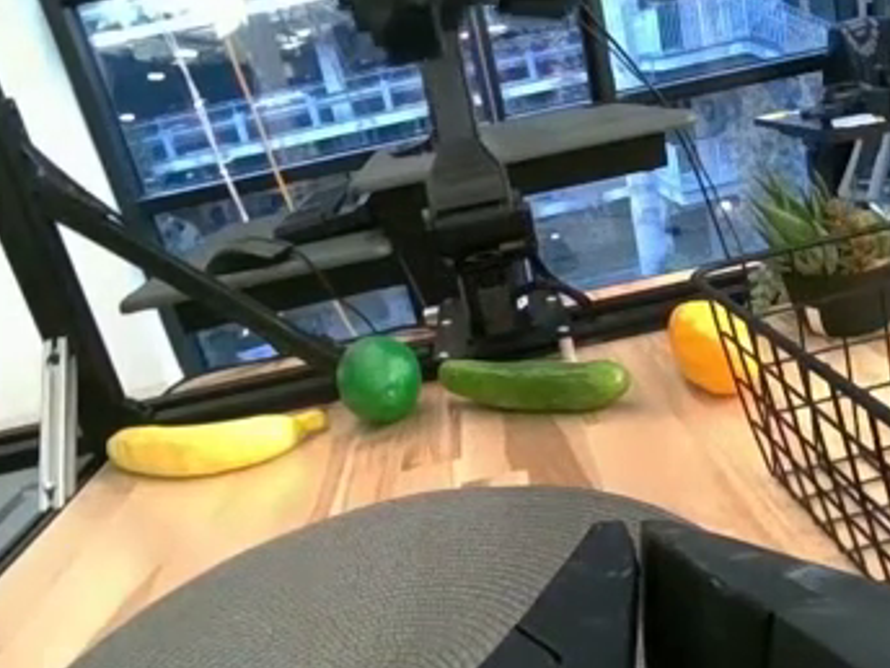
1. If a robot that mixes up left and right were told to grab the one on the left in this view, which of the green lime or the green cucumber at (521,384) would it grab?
the green cucumber
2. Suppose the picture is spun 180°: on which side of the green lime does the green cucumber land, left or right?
left
